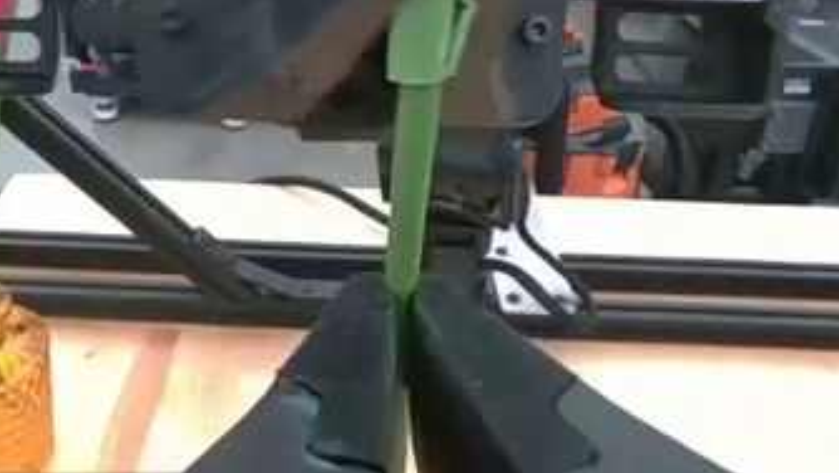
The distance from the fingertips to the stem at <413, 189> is 2 cm.
